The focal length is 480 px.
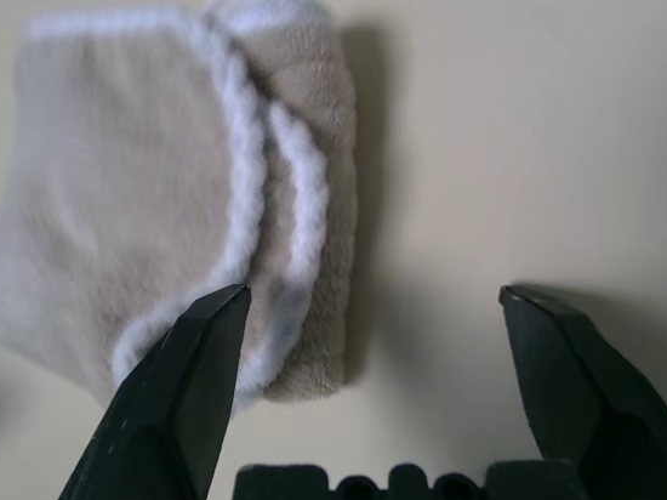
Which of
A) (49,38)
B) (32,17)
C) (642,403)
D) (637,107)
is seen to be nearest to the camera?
(642,403)

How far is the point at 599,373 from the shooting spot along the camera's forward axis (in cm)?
8.3

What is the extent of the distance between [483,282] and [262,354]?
0.222ft

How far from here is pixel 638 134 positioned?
123 millimetres

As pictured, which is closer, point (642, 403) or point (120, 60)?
point (642, 403)

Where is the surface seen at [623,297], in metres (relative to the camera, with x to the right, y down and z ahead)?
(0.072, 0.012, 0.120)

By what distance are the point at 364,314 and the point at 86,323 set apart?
0.097m

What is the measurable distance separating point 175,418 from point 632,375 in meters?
0.077

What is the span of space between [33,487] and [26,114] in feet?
0.604

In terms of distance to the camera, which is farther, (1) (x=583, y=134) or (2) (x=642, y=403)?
(1) (x=583, y=134)

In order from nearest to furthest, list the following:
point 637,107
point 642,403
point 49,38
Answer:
point 642,403
point 637,107
point 49,38

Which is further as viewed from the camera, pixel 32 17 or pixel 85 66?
pixel 32 17

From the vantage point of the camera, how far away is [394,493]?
0.206ft

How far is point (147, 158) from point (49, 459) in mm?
175

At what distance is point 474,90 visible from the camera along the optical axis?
147 millimetres

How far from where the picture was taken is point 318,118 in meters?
0.136

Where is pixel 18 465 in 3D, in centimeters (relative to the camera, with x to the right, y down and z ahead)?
(-16.7, 11.4, 24.7)

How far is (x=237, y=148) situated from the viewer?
137mm

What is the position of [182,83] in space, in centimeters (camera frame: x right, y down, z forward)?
(-4.7, -5.2, 14.9)

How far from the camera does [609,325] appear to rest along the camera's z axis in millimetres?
120

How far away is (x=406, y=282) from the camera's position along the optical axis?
0.149 m

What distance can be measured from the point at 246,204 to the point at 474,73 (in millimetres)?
80

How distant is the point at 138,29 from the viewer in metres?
0.155
